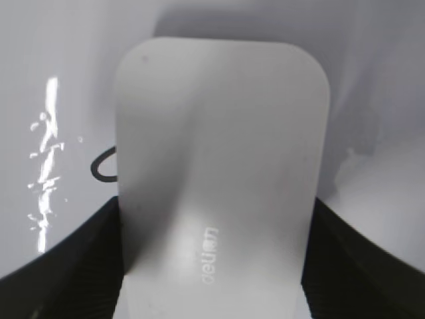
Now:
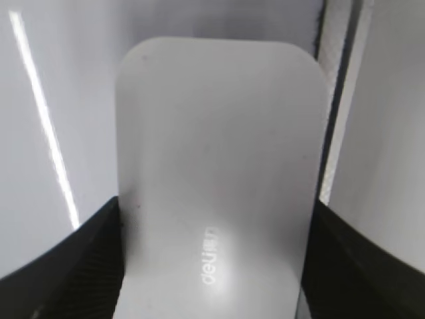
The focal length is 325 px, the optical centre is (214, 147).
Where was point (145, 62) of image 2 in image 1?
moved
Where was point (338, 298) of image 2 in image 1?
on the gripper
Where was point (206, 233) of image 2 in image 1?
moved
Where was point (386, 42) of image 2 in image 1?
out of view
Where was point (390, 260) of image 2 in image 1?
on the gripper
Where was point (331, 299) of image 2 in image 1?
on the gripper
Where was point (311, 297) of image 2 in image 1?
on the gripper
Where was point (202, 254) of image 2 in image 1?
moved
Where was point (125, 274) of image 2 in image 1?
moved
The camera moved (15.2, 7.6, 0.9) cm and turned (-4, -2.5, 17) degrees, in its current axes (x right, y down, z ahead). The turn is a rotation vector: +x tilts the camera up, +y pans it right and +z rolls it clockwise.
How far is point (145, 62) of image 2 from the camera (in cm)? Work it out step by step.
Same point in image 1: it moved, so can't triangulate
Depth by eye ≈ 9.2 cm
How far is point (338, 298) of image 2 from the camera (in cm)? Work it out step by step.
Same point in image 1: it moves with the camera, so can't triangulate
Depth by eye ≈ 8.3 cm
